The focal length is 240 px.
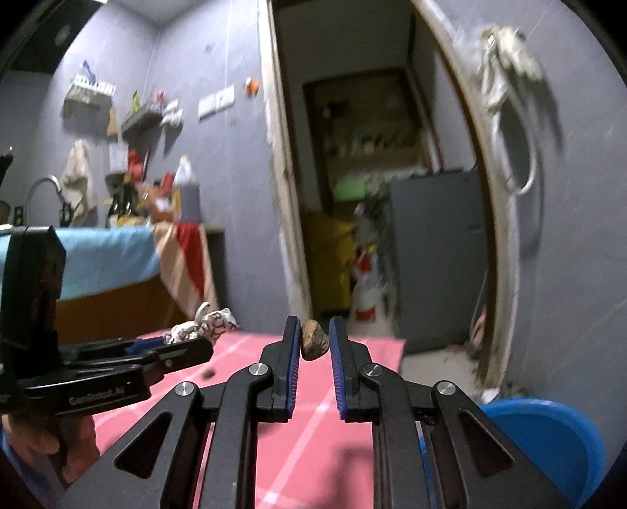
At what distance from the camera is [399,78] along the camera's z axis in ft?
5.120

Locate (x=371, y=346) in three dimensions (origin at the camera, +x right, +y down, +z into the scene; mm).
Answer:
(84, 119, 315)

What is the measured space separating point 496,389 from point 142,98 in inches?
83.19

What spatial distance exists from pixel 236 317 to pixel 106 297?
0.524 m

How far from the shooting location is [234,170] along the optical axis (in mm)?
759

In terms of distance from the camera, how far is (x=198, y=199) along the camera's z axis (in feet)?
2.191

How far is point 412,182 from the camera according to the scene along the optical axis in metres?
0.943

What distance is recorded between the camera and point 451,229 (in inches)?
37.00

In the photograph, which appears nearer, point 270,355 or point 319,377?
point 270,355

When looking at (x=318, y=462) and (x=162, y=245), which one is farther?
(x=162, y=245)

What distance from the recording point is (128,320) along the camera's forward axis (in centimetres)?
40.2

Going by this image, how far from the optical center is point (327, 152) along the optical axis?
1.880 meters

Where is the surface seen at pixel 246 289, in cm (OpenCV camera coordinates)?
(-22.4, 9.8, 80.9)

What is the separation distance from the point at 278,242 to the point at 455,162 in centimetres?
125.9

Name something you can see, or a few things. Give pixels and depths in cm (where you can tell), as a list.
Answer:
- small brown scrap (314, 339): 11.2 cm
- blue cloth (102, 255)

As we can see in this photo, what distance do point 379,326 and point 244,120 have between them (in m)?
1.384

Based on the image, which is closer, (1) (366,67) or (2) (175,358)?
(2) (175,358)

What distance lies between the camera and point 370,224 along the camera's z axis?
5.364 feet
